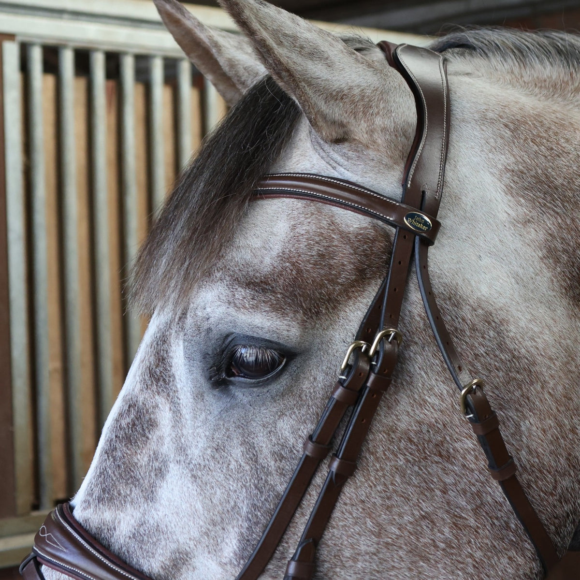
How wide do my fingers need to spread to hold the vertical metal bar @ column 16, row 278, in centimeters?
2.0 centimeters
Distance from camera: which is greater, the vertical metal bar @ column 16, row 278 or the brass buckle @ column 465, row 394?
the vertical metal bar
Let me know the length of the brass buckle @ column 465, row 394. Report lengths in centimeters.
3.0 centimeters
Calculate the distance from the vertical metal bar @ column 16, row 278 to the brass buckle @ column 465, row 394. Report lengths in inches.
31.1 inches
